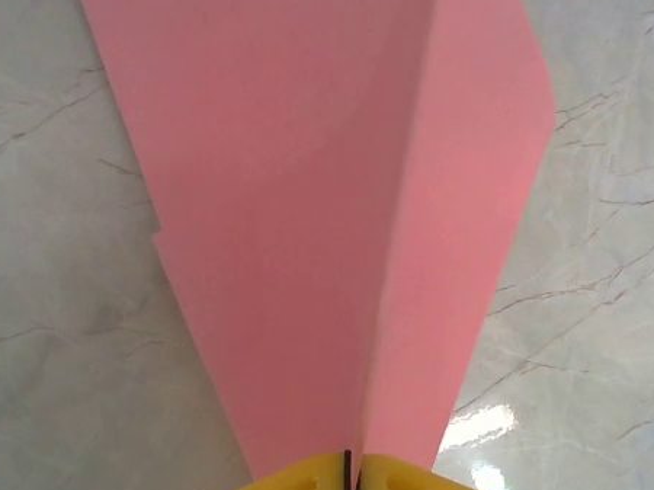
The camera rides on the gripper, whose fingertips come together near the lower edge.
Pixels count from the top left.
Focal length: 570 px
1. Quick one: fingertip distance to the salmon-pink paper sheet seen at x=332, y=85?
8.3 centimetres
